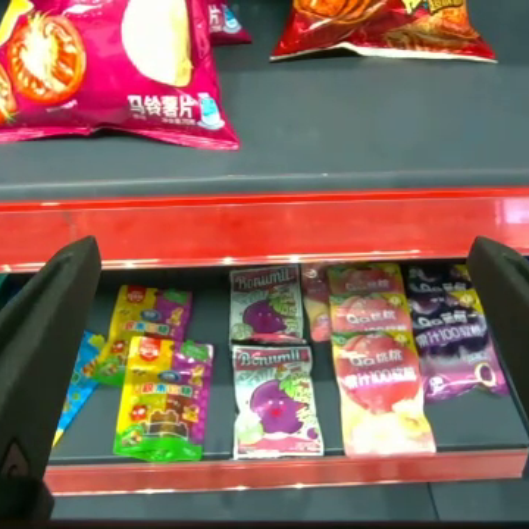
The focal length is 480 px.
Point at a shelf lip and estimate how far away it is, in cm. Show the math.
Pixel: (210, 229)
Endpoints: (250, 194), (252, 263)
Apparent size = sqrt((252 - 250)^2 + (263 - 194)^2) = 69 px
True size: about 3.9 cm
Distance from the camera = focal length * true size / apparent size = 480 * 3.9 / 69 = 27.1 cm
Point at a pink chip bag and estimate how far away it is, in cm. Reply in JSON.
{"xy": [102, 65], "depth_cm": 26.1}
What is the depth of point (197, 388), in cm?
64.8
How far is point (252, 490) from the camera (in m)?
0.622
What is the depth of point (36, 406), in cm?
8.5
